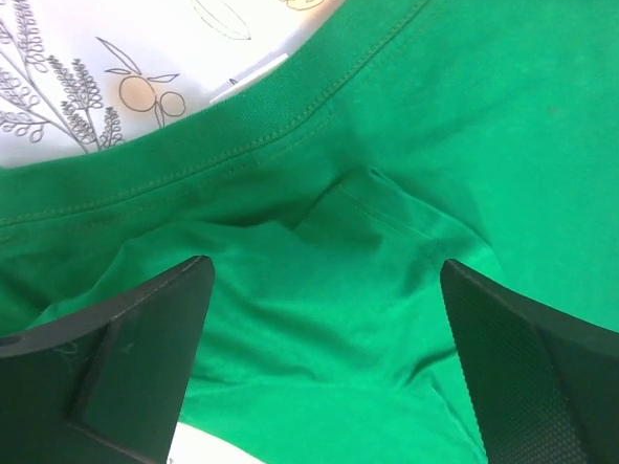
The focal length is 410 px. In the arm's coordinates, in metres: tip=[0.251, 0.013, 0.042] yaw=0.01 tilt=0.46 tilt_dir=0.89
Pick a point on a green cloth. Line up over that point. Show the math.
Green cloth: at (473, 115)
Going straight down, the gripper lands at: (303, 226)
Gap right in the picture ≈ 0.072 m
Gap up in the picture ≈ 0.041 m
Picture right, in the arm's axes = (cos(yaw), sin(yaw)) = (cos(0.01), sin(0.01)) = (1.000, 0.010)
Picture up, in the arm's axes = (-sin(yaw), cos(yaw)) = (-0.010, 1.000)
Move = gap right × picture right + gap up × picture up = 0.072 × (1.000, 0.010) + 0.041 × (-0.010, 1.000) = (0.072, 0.042) m
New position = tip + move = (0.251, 0.013) + (0.072, 0.042) = (0.323, 0.055) m
Distance to move = √(0.072² + 0.042²) = 0.083 m
Already lined up (within 0.02 m)? 0.083 ≥ 0.02, so no
